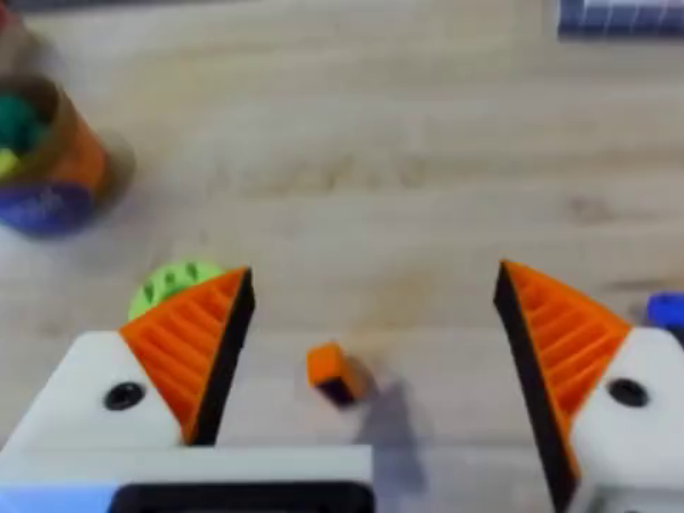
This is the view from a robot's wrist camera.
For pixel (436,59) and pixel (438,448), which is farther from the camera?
pixel (436,59)
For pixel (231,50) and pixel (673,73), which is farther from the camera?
pixel (231,50)
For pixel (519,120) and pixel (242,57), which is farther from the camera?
pixel (242,57)
